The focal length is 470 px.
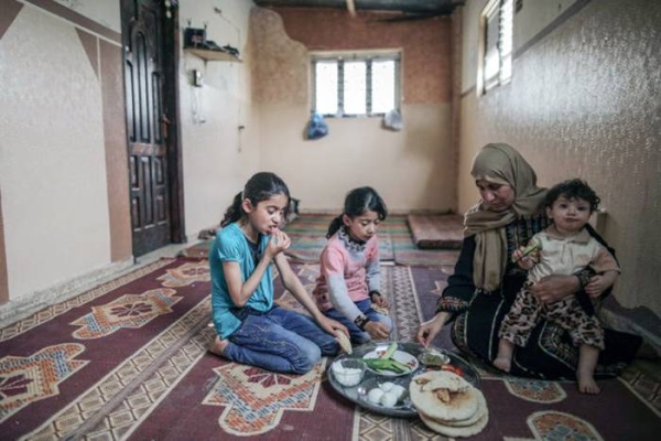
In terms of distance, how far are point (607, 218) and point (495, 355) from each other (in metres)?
1.10

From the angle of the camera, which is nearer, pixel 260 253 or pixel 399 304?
pixel 260 253

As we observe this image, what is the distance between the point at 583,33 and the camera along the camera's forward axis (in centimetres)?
259

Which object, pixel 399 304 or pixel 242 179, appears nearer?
pixel 399 304

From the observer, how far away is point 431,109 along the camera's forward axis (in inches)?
275

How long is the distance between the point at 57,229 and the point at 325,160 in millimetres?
4820

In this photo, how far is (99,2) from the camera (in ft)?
10.7

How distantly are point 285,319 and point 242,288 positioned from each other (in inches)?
12.4

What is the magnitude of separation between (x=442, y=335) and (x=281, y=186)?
1.07m

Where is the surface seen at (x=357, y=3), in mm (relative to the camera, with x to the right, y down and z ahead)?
(384, -3077, 6645)

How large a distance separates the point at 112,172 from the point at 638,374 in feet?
11.2

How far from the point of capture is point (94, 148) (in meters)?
3.27

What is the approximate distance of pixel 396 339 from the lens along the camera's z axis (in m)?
2.22

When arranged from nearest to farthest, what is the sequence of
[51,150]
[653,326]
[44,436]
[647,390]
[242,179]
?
[44,436] → [647,390] → [653,326] → [51,150] → [242,179]

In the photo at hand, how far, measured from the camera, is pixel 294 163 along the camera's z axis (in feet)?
24.4

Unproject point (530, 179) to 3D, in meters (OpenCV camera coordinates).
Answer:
(0.79, -0.16, 1.84)

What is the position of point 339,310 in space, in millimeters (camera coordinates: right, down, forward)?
(40, 387, 2014)

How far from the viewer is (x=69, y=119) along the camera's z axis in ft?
9.87

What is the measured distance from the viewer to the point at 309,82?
283 inches

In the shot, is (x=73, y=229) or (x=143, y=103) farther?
(x=143, y=103)

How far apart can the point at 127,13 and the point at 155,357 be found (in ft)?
9.60

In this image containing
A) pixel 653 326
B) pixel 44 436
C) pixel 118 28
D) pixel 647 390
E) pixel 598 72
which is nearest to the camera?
pixel 44 436

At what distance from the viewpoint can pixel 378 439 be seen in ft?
4.48
